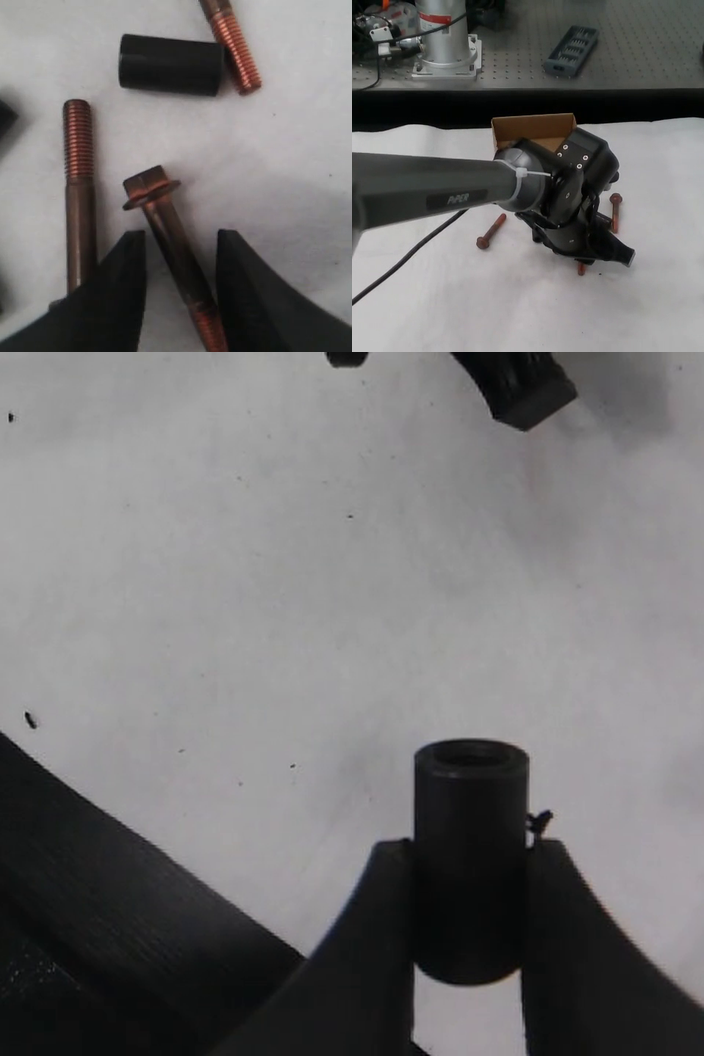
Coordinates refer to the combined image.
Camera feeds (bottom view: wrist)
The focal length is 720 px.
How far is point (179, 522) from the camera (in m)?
0.319
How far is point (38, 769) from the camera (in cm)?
32.3
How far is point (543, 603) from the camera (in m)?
0.296
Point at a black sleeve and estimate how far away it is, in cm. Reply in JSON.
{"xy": [468, 792], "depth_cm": 10.4}
